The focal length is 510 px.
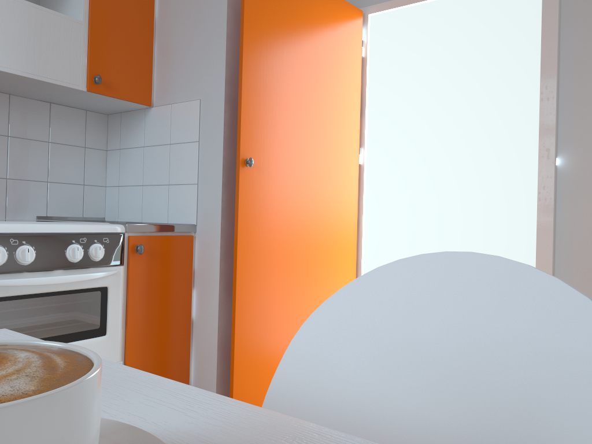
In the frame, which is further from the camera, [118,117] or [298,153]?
[118,117]

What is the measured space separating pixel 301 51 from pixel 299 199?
2.25 ft

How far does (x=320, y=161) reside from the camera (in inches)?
98.0

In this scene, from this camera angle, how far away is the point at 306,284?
7.94ft

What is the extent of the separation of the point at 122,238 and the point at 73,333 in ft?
1.24

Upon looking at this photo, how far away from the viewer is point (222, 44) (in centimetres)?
218

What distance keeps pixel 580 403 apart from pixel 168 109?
2.25 meters

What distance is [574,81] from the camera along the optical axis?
2195mm

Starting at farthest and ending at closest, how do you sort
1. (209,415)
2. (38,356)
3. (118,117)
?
(118,117), (209,415), (38,356)

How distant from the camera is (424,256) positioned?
0.48m

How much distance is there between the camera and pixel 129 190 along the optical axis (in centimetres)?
253

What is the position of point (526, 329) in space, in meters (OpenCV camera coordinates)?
(0.18, 0.08, 0.37)

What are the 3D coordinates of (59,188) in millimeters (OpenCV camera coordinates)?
(-1055, -134, 2441)

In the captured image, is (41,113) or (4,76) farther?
(41,113)

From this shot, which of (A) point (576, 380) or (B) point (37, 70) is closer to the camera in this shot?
(A) point (576, 380)

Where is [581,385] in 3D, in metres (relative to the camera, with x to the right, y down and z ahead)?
(0.19, 0.11, 0.32)

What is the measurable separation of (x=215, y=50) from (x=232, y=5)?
205 mm

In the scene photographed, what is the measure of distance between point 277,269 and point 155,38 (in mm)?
1244

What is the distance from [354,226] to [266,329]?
801mm

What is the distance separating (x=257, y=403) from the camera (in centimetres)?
218

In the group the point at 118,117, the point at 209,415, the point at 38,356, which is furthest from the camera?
the point at 118,117

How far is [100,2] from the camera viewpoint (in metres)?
2.20

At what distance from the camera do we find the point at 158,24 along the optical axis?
7.97 feet
